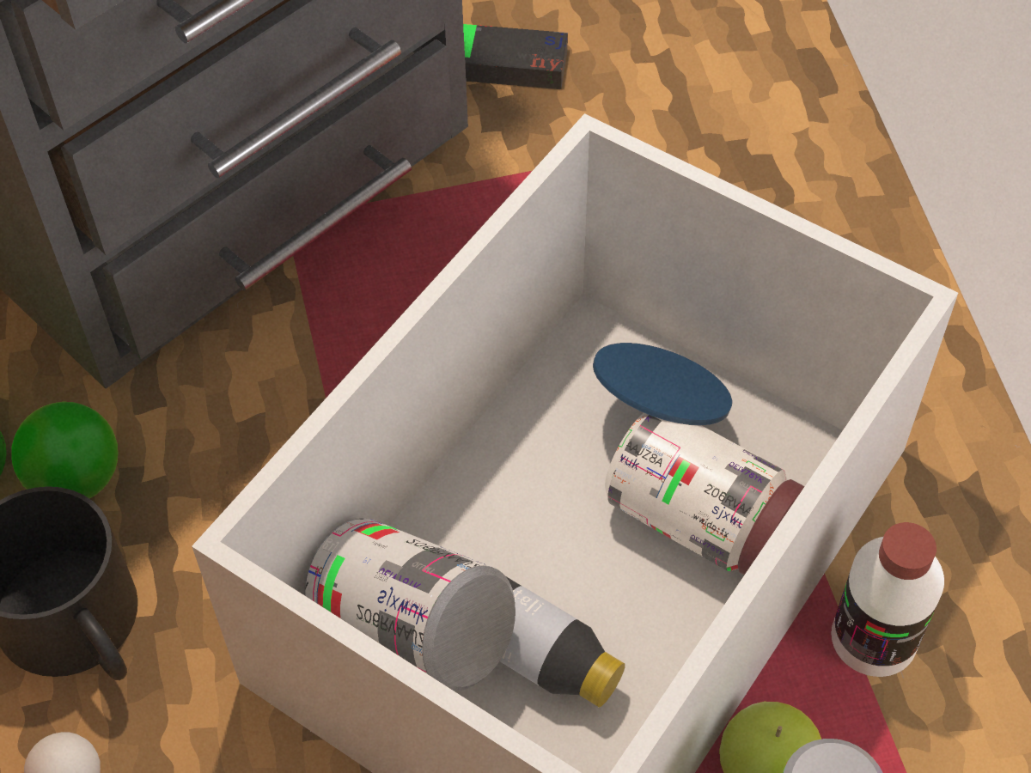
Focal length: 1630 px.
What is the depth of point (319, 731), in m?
0.966
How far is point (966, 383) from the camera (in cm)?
111.9
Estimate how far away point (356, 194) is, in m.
1.131
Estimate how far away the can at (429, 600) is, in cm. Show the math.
Physical size: about 12.5 cm
Edges: (327, 535), (505, 649)
Size in the image = sqrt((505 - 327)^2 + (649 - 535)^2) = 211 px
Distance = focal length * physical size / size in the image = 1630 * 12.5 / 211 = 96.6 cm
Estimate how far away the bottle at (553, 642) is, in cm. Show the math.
Physical size: about 4.5 cm
Edges: (532, 680), (570, 615)
Size in the image = sqrt((570 - 532)^2 + (680 - 615)^2) = 75 px
Distance = focal length * physical size / size in the image = 1630 * 4.5 / 75 = 97.8 cm
